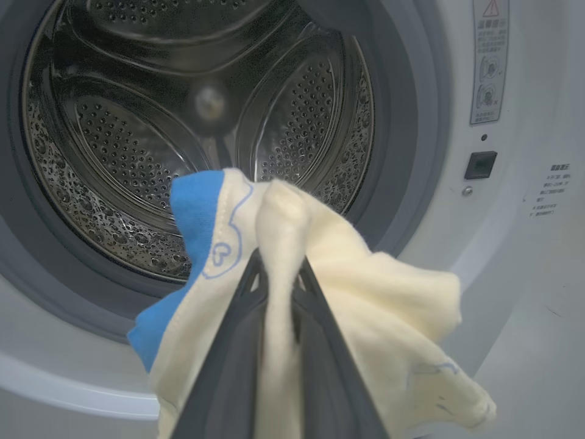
**Question:** dist the spot at [503, 75] to the spot at [8, 413]?
A) 501 millimetres B) 1396 millimetres C) 837 millimetres D) 300 millimetres
**Answer:** A

**Question:** I'm wondering how far the clothes at [376, 293] is from the metal drum at [162, 122].
A) 327 millimetres B) 208 millimetres C) 514 millimetres
**Answer:** C

**Question:** Please report the distance between the lens and the clothes at [376, 293].
A) 115 millimetres B) 70 millimetres C) 43 millimetres D) 26 millimetres
**Answer:** A

